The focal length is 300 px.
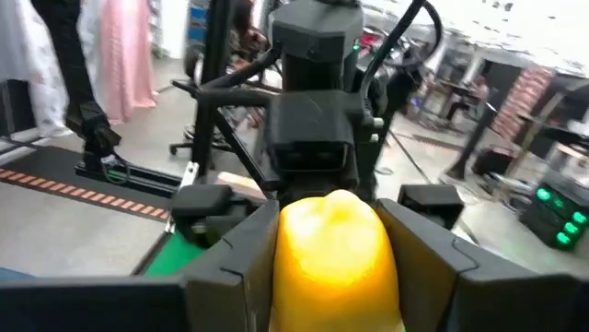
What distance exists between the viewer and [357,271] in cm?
7.9

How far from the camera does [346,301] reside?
0.253ft

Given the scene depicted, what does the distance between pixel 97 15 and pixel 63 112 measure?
2.850 ft

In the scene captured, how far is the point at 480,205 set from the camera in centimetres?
340.9

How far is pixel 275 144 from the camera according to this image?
0.180 metres

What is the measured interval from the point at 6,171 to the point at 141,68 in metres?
1.655

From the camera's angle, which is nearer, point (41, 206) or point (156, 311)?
point (156, 311)

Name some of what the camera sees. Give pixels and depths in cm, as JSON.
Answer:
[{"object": "lemon", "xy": [336, 254], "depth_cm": 8.2}]

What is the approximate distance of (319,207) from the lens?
0.094 metres

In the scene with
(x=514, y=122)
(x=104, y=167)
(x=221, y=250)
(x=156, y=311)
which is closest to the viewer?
(x=156, y=311)

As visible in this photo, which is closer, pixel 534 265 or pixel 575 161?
pixel 534 265

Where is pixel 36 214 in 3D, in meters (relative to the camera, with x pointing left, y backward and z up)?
(1.398, -1.595, -0.259)

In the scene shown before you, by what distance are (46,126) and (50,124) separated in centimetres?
2.6

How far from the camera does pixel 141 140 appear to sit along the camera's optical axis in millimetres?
2640

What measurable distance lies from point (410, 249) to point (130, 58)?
11.217 feet

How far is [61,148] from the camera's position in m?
2.222

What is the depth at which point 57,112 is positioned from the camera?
223.6 centimetres

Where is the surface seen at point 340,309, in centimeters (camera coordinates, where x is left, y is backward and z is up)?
(-1.2, -7.7, -3.7)
